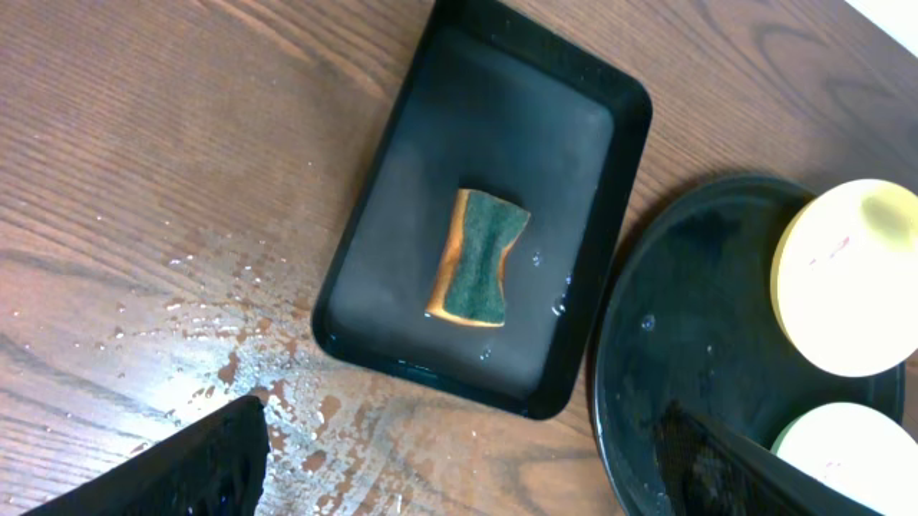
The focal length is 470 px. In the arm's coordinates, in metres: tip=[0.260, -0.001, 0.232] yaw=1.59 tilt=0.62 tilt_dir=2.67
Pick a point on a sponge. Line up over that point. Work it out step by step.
Sponge: pixel (489, 221)
Spot straight below the gripper: (348, 334)
Gap right in the image ≈ 0.092 m
Gap up in the image ≈ 0.079 m
Image right, in the arm's axes = (cos(yaw), sin(yaw)) = (cos(1.59), sin(1.59)) = (-0.019, 1.000)
Image up, in the arm's axes = (-sin(yaw), cos(yaw)) = (-1.000, -0.019)
Move = gap right × image right + gap up × image up = 0.092 × (-0.019, 1.000) + 0.079 × (-1.000, -0.019) = (-0.081, 0.090) m
Target = tip + move = (0.260, -0.001) + (-0.081, 0.090) = (0.179, 0.089) m
Length of the move = √((-0.081)² + 0.090²) = 0.121 m
Lined up before the move (within 0.02 m)? 0.121 ≥ 0.02, so no
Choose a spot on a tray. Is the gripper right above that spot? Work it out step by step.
Tray: pixel (521, 116)
Spot straight below the gripper: (348, 334)
Gap right in the image ≈ 0.128 m
Gap up in the image ≈ 0.170 m
Image right, in the arm's axes = (cos(yaw), sin(yaw)) = (cos(1.59), sin(1.59)) = (-0.019, 1.000)
Image up, in the arm's axes = (-sin(yaw), cos(yaw)) = (-1.000, -0.019)
Move = gap right × image right + gap up × image up = 0.128 × (-0.019, 1.000) + 0.170 × (-1.000, -0.019) = (-0.172, 0.125) m
Target = tip + move = (0.260, -0.001) + (-0.172, 0.125) = (0.088, 0.124) m
Length of the move = √((-0.172)² + 0.125²) = 0.213 m
Lined up (within 0.02 m)? 0.213 ≥ 0.02, so no
